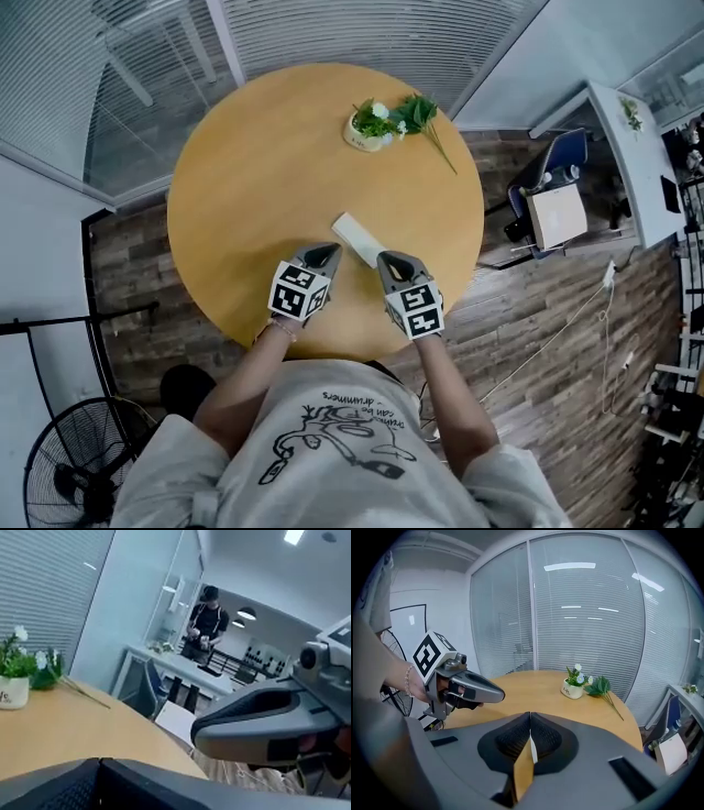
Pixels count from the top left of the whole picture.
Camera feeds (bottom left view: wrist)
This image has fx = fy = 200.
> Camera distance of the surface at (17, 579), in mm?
576
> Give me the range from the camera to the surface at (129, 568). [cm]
137.4
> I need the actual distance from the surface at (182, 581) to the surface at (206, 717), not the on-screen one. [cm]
286.5
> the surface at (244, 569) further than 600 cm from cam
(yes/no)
No
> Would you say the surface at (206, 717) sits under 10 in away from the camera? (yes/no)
Yes
